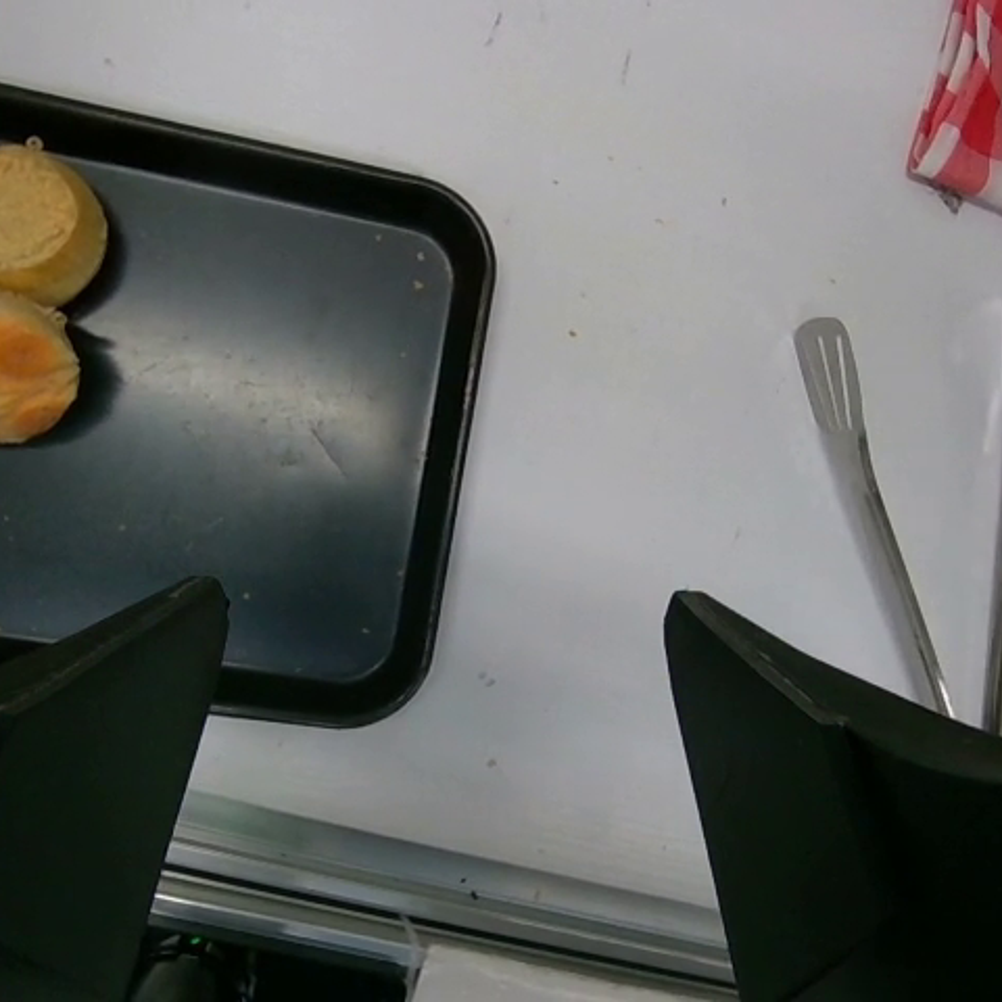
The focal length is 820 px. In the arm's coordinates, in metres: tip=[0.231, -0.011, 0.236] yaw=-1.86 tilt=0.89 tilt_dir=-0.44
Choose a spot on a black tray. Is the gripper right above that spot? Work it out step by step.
Black tray: pixel (276, 328)
Spot straight below the gripper: (374, 541)
Gap right in the image ≈ -0.043 m
Gap up in the image ≈ 0.095 m
Image right, in the arm's axes = (cos(yaw), sin(yaw)) = (cos(-1.86), sin(-1.86)) = (-0.285, -0.958)
Image up, in the arm's axes = (-sin(yaw), cos(yaw)) = (0.958, -0.285)
Move = gap right * image right + gap up * image up = -0.043 * (-0.285, -0.958) + 0.095 * (0.958, -0.285) = (0.103, 0.014) m
New position = tip + move = (0.231, -0.011) + (0.103, 0.014) = (0.334, 0.003) m
Distance to move = sqrt(0.103^2 + 0.014^2) = 0.104 m
Lined up (within 0.02 m)? 0.104 >= 0.02, so no
